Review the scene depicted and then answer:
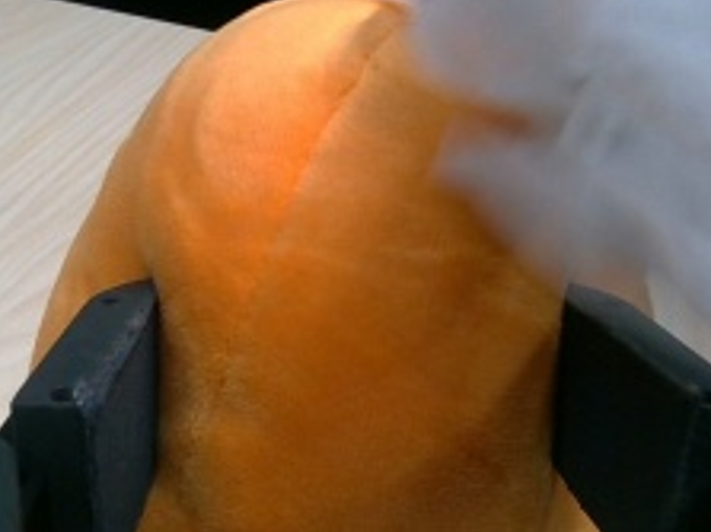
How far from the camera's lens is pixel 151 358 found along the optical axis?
8.4 centimetres

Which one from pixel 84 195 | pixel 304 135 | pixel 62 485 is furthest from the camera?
pixel 84 195

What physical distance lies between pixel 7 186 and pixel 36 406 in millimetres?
255

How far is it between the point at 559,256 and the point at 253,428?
4.1cm

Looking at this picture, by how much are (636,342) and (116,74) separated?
36.5 centimetres

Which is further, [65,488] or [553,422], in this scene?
[553,422]

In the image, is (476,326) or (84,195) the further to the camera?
(84,195)

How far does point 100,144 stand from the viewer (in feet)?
1.048

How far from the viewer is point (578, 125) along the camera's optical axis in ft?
0.248

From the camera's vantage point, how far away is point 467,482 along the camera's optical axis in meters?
0.083

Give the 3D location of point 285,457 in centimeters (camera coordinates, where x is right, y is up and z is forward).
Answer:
(-0.8, -2.3, 8.1)

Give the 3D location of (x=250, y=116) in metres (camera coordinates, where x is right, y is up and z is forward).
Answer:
(-0.014, 0.019, 0.088)

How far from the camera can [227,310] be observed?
0.082m

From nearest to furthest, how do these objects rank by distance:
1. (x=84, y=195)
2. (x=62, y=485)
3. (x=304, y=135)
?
(x=62, y=485)
(x=304, y=135)
(x=84, y=195)

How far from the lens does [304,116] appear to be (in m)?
0.086

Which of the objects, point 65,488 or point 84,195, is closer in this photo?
point 65,488

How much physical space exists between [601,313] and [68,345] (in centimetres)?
6.1

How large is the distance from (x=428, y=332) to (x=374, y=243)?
0.012m

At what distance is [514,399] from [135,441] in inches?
1.77

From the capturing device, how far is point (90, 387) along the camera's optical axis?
0.065 m

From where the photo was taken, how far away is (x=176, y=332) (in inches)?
3.36

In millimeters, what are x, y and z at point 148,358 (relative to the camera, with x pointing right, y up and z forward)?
(-25, -11, 82)

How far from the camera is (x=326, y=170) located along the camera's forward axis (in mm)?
84
